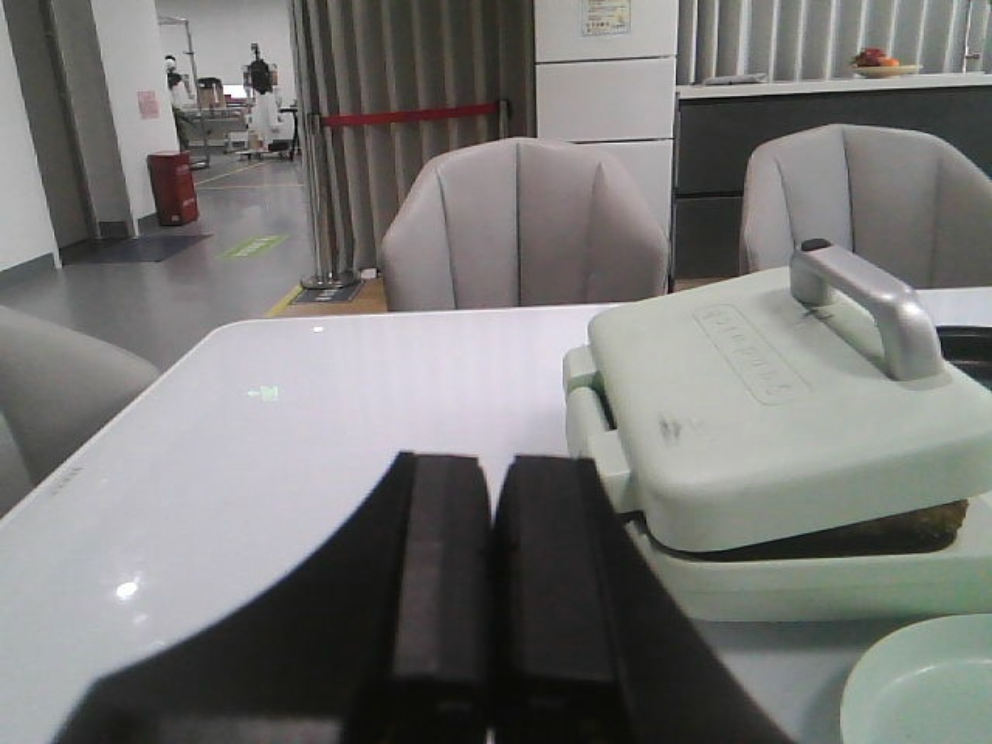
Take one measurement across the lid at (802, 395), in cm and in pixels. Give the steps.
True size ≈ 15.4 cm
Edge pixels: (623, 449), (940, 355)
Size in the image = √((940 − 623)² + (449 − 355)²) = 331 px
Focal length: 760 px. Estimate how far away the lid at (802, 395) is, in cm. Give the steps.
Distance = focal length × true size / size in the image = 760 × 15.4 / 331 = 35.4 cm
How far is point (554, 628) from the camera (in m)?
0.076
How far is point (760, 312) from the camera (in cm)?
47.9
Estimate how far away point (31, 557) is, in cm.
47.9
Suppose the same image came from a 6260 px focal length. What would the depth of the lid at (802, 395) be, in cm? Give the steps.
Distance = focal length × true size / size in the image = 6260 × 15.4 / 331 = 291.3 cm
